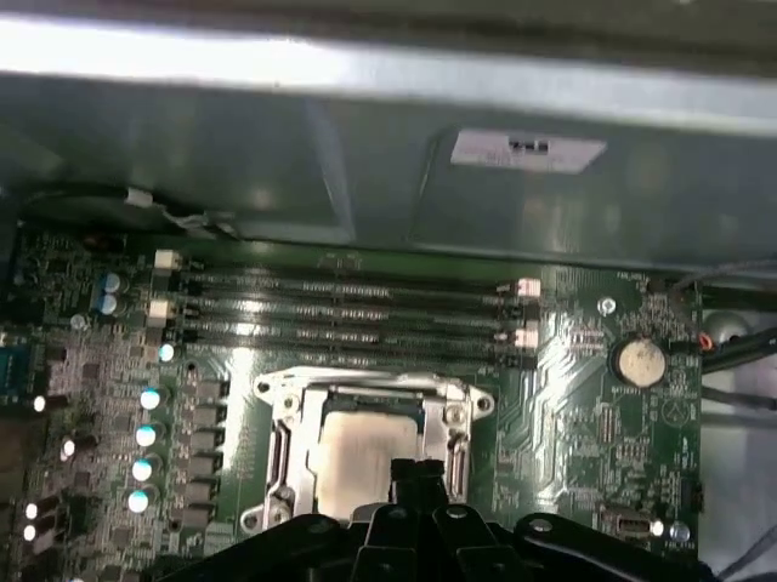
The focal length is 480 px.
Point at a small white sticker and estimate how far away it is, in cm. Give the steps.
Pixel: (516, 150)
Opposite edges: (455, 144), (594, 158)
Apparent size = √((594 − 455)² + (158 − 144)²) = 140 px
Actual size ≈ 3.0 cm
Distance = focal length × actual size ÷ apparent size = 480 × 3.0 ÷ 140 = 10.3 cm
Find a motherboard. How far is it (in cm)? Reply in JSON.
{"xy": [203, 393], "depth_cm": 19.9}
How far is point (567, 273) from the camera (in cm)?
21.3
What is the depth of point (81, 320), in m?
0.20
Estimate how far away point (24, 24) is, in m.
0.06
